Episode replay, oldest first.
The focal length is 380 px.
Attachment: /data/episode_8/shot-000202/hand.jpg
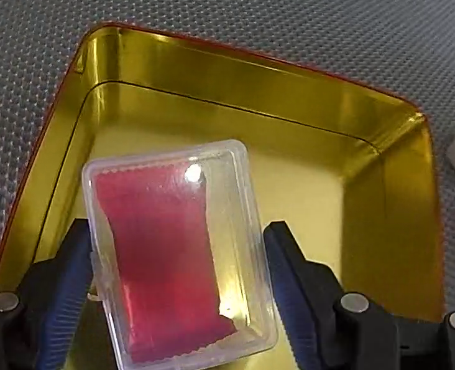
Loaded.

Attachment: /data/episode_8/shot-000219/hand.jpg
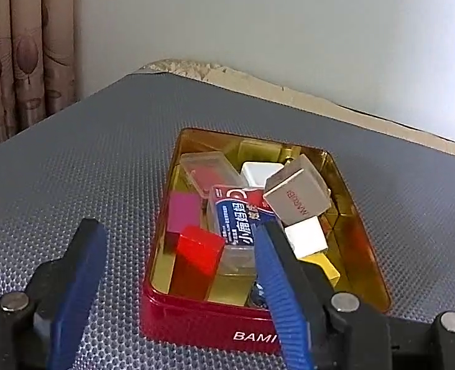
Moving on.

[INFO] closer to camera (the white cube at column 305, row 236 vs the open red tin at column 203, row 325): the open red tin
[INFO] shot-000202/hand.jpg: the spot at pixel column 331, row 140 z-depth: 220 millimeters
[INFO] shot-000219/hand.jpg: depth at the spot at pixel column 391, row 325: 82 millimeters
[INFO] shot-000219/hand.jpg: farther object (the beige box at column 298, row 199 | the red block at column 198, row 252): the beige box
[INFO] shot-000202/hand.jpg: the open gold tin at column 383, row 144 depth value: 211 millimeters
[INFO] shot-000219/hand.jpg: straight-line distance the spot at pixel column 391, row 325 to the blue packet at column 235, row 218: 266 millimeters
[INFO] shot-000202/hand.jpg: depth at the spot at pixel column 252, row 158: 222 millimeters
